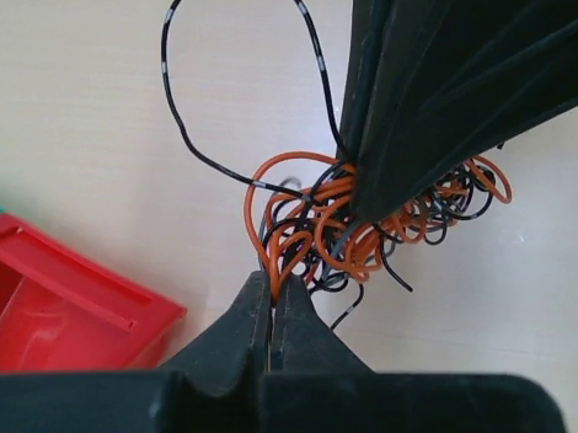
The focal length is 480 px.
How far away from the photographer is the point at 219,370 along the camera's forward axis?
0.076m

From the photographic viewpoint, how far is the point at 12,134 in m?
0.313

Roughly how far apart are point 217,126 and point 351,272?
0.575 feet

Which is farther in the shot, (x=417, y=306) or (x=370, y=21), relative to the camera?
(x=417, y=306)

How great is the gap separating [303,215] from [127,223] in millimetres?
182

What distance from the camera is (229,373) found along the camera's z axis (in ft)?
0.243

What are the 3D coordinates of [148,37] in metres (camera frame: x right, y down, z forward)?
(-0.091, -0.115, 0.313)

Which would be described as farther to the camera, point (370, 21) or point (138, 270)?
point (138, 270)

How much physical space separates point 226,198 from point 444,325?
138mm

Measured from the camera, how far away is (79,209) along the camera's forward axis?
29.3 cm

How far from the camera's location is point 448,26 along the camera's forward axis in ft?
0.329

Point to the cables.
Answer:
[363,250]

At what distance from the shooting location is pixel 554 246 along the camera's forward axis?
24.5 cm

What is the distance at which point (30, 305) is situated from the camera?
0.918 ft

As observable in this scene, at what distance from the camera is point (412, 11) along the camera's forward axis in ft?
0.319

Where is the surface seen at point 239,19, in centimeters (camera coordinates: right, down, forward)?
(-3.1, -12.4, 30.6)

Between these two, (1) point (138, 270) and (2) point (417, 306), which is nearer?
(2) point (417, 306)

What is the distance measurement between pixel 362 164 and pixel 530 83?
4.5cm
